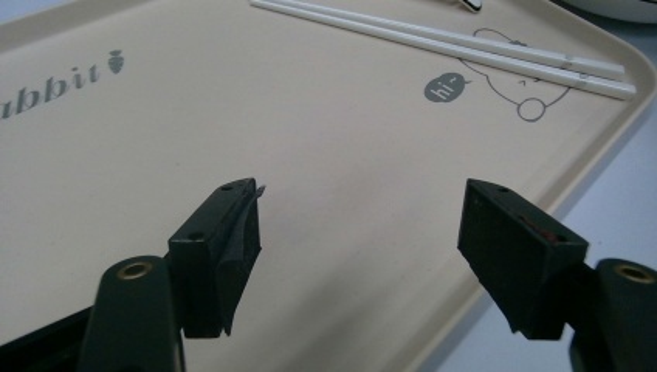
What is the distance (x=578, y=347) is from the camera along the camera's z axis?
64 mm

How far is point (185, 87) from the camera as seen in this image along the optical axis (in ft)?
0.612

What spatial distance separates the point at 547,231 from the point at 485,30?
20.5 centimetres

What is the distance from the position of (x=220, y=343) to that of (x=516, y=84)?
210mm

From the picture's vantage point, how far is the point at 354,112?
184 mm

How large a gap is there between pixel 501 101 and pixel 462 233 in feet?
0.425

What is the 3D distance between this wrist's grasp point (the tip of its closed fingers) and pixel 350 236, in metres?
0.038

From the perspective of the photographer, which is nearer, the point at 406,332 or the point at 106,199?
the point at 406,332

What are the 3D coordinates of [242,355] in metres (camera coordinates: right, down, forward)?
(-0.031, 0.062, 0.121)

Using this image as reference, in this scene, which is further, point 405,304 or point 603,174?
point 603,174

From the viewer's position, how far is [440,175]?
6.55 inches

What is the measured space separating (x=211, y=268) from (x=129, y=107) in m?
0.148

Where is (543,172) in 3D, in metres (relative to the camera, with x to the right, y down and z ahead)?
(0.111, -0.006, 0.171)

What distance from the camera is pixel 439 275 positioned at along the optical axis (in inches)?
5.54

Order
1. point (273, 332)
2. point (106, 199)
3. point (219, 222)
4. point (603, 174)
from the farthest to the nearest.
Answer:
point (603, 174), point (106, 199), point (273, 332), point (219, 222)

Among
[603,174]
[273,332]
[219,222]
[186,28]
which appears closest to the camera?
[219,222]

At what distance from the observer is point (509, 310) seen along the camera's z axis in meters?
0.079

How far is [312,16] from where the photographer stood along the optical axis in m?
0.223

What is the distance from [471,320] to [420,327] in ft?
0.071

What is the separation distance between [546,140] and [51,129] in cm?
25.8

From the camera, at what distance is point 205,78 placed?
0.191 meters

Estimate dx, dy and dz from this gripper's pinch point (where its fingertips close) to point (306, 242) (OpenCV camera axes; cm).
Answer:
(-2.0, 1.8, 3.2)

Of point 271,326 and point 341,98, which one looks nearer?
point 271,326

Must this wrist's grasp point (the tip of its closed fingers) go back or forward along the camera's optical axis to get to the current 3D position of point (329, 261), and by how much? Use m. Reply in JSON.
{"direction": "forward", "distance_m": 0.029}

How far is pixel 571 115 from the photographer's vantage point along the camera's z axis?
192mm

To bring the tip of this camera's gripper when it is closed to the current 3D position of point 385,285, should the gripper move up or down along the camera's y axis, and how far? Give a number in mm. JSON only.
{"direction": "down", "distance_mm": 34}

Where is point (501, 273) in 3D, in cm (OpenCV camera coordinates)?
(4.3, 2.2, 8.2)
